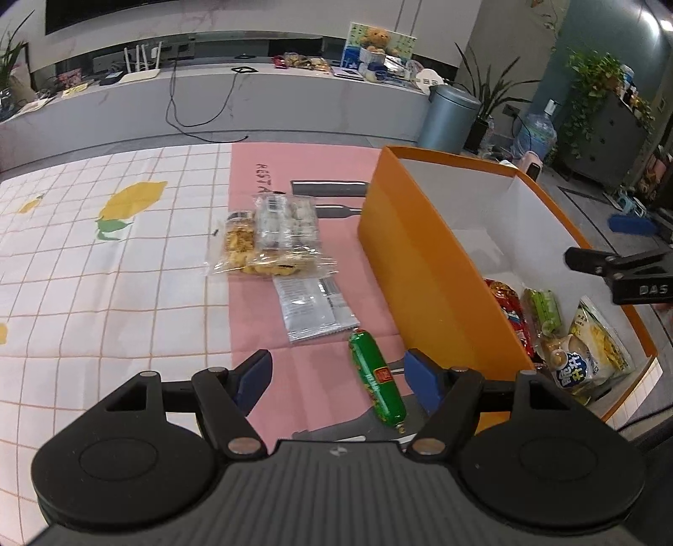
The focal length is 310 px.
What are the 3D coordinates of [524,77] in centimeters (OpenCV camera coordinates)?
(131.7, -143.9, 154.8)

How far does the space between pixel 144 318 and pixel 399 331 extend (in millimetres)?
232

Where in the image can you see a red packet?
[511, 313]

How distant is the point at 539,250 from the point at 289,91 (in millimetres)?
1304

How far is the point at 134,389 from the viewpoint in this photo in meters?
0.074

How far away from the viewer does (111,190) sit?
1.107 ft

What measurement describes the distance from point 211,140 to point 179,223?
115.0 centimetres

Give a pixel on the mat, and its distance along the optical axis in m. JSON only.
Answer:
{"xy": [105, 272], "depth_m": 0.259}

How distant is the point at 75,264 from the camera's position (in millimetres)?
255

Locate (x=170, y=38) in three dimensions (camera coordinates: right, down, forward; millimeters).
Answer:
(-807, -1184, 1005)

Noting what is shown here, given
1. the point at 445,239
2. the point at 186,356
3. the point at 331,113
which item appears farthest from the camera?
the point at 331,113

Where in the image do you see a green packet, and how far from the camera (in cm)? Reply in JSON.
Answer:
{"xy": [544, 311], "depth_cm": 28.8}

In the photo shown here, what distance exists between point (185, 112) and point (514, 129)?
2.217 metres

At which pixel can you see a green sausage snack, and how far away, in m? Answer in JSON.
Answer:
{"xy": [376, 381], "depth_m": 0.228}

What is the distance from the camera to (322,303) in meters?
0.276

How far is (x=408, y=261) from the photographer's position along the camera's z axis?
25.6 centimetres

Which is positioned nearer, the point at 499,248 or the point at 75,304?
the point at 75,304

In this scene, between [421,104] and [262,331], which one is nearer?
[262,331]

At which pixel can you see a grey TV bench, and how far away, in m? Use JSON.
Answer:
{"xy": [252, 96], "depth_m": 1.197}

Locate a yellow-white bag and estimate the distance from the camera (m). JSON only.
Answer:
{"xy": [588, 356], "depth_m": 0.232}

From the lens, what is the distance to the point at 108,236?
28.9 centimetres

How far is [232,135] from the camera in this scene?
128.4cm

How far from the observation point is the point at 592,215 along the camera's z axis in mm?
1704
